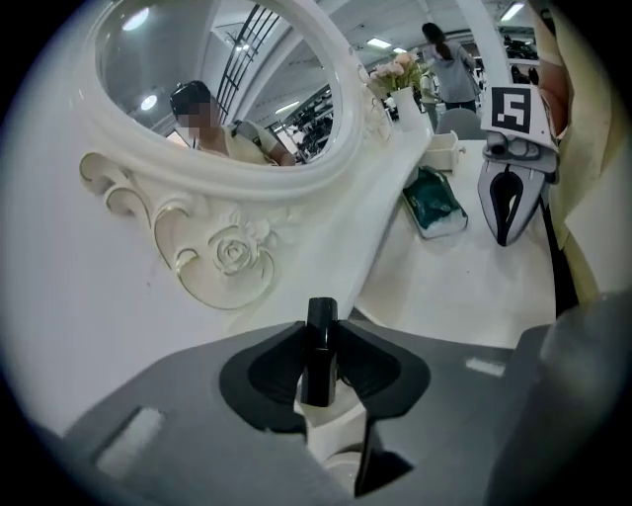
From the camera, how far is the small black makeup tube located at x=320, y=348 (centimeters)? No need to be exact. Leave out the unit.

9

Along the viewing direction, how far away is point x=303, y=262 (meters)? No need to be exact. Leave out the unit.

0.26

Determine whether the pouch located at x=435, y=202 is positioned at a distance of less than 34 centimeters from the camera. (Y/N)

Y

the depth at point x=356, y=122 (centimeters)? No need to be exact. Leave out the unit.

28

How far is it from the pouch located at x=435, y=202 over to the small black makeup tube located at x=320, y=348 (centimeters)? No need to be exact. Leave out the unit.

30

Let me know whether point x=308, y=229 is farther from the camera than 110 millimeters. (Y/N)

Y

